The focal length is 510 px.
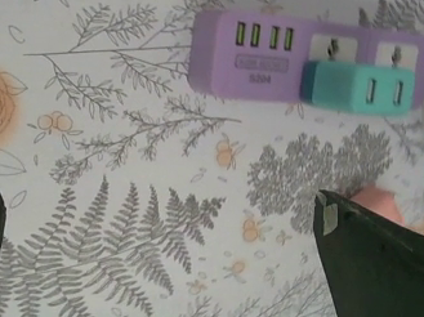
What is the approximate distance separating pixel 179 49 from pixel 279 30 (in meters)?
0.058

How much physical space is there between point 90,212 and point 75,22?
0.362ft

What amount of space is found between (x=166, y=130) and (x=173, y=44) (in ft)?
0.169

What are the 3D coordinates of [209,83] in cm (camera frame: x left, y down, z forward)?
(0.2, -4.2, 27.9)

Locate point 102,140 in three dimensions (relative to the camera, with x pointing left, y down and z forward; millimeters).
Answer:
(64, -10, 288)

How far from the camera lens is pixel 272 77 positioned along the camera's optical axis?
29.3 cm

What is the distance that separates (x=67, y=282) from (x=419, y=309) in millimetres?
246

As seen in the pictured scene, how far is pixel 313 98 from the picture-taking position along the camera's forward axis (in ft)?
0.953

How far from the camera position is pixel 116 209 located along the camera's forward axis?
30.3 cm

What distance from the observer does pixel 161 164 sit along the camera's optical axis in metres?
0.309

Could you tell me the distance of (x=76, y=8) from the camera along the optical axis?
0.863 feet

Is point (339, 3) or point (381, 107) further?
point (339, 3)

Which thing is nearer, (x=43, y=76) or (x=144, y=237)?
(x=43, y=76)

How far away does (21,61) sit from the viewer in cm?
25.7

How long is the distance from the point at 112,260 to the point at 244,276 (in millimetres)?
98

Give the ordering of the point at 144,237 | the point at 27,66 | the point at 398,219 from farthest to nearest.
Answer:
the point at 398,219 → the point at 144,237 → the point at 27,66

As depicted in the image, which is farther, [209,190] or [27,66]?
[209,190]

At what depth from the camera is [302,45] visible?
0.972 ft

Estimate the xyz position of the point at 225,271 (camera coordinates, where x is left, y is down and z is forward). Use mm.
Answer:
(-8, 76, 350)

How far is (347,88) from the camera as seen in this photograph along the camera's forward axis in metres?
0.267

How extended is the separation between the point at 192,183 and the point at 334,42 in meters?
0.121

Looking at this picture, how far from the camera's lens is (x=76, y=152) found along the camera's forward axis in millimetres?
283

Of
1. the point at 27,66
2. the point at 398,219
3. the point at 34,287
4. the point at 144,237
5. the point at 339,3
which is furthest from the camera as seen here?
the point at 398,219
